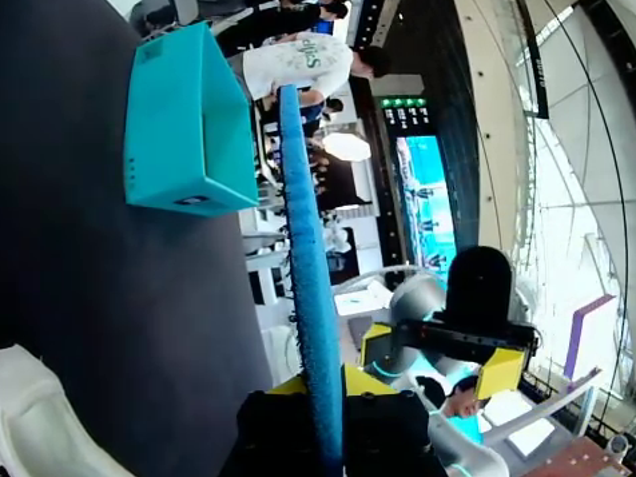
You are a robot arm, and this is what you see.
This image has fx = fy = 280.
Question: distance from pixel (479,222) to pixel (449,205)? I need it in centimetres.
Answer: They're about 111 cm apart.

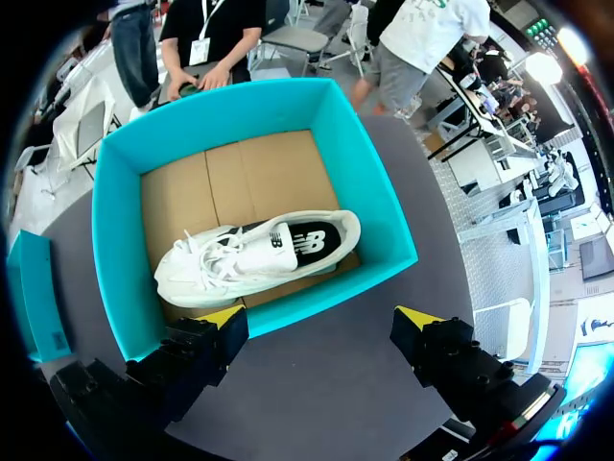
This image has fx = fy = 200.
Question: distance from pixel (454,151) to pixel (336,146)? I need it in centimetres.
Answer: They're about 190 cm apart.

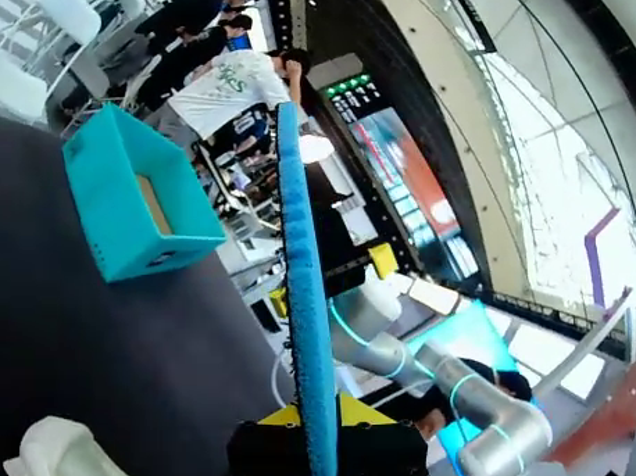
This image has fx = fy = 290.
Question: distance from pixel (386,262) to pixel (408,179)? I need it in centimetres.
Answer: They're about 685 cm apart.

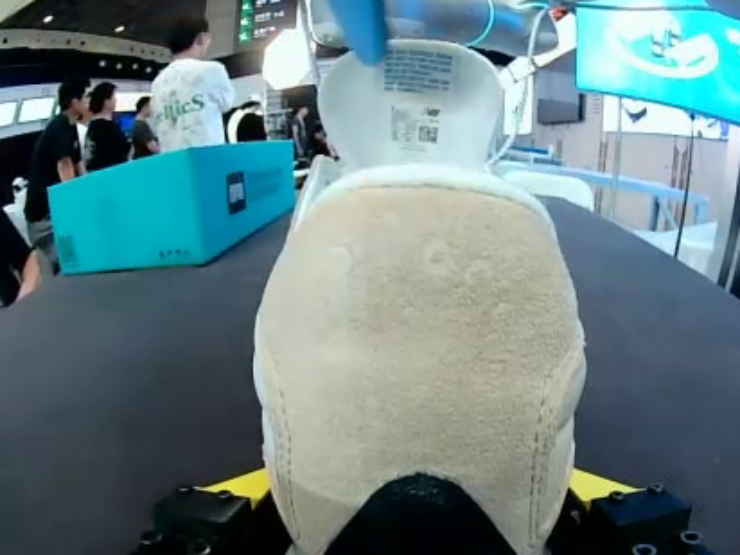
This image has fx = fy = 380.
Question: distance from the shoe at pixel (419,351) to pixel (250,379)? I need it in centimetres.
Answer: They're about 17 cm apart.

